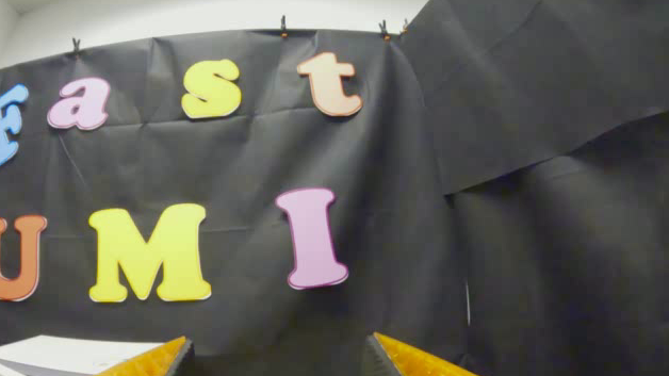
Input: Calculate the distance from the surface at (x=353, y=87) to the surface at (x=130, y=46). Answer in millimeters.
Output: Approximately 816 millimeters.
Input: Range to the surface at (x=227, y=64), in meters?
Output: Approximately 1.051 meters.
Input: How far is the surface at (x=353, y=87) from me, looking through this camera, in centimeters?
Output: Approximately 109.5 centimeters.
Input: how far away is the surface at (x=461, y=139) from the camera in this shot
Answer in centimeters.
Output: Approximately 94.7 centimeters.
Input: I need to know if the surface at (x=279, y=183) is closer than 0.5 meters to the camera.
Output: No.
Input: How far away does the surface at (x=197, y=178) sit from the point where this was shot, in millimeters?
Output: Approximately 916 millimeters.
